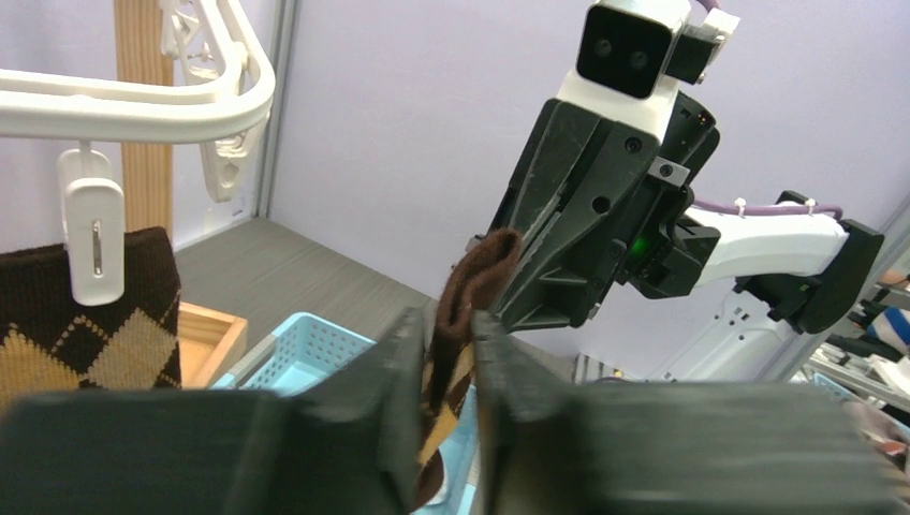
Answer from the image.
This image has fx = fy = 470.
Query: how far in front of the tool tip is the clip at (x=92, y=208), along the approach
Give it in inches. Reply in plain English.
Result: Depth-wise, along the approach, the clip at (x=92, y=208) lies in front of the fingers by 0.9 in.
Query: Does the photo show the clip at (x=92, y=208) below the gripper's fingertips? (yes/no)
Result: No.
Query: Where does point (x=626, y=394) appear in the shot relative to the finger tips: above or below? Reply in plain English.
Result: Point (x=626, y=394) appears below the finger tips in the shot.
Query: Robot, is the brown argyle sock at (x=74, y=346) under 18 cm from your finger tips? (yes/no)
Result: yes
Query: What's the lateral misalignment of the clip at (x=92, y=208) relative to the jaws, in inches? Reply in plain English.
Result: Relative to the jaws, the side-to-side position of the clip at (x=92, y=208) is 4.4 in to the left.
